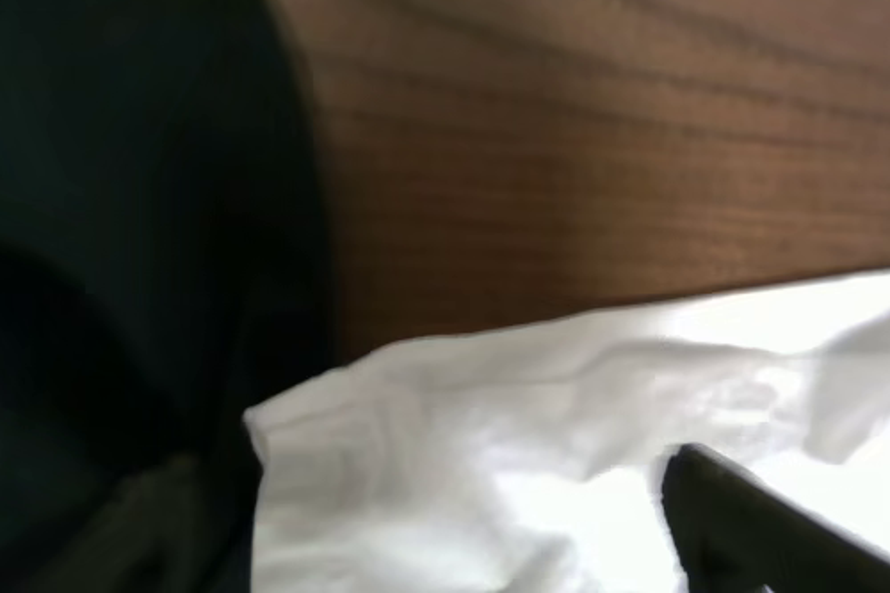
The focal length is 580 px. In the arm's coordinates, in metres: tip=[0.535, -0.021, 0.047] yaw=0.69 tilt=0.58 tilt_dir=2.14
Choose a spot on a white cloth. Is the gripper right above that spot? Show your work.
White cloth: pixel (460, 456)
Where the gripper would land: (410, 431)
Offset right in the picture ≈ 0.013 m
Offset up in the picture ≈ -0.007 m
Picture right, in the arm's axes = (cos(yaw), sin(yaw)) = (cos(0.69), sin(0.69)) = (0.771, 0.637)
Picture up, in the arm's axes = (-sin(yaw), cos(yaw)) = (-0.637, 0.771)
Move = offset right × picture right + offset up × picture up = 0.013 × (0.771, 0.637) + (-0.007) × (-0.637, 0.771) = (0.014, 0.003) m
New position = tip + move = (0.535, -0.021) + (0.014, 0.003) = (0.549, -0.018) m
Distance to move = √(0.014² + 0.003²) = 0.014 m
Lined up (within 0.02 m)? 0.014 < 0.02, so yes
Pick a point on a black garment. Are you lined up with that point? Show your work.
Black garment: pixel (93, 248)
Where the gripper would land: (410, 431)
Offset right in the picture ≈ -0.073 m
Offset up in the picture ≈ 0.042 m
Picture right, in the arm's axes = (cos(yaw), sin(yaw)) = (cos(0.69), sin(0.69)) = (0.771, 0.637)
Picture up, in the arm's axes = (-sin(yaw), cos(yaw)) = (-0.637, 0.771)
Move = offset right × picture right + offset up × picture up = -0.073 × (0.771, 0.637) + 0.042 × (-0.637, 0.771) = (-0.083, -0.014) m
New position = tip + move = (0.535, -0.021) + (-0.083, -0.014) = (0.452, -0.035) m
Distance to move = √((-0.083)² + (-0.014)²) = 0.084 m
Lined up (within 0.02 m)? 0.084 ≥ 0.02, so no
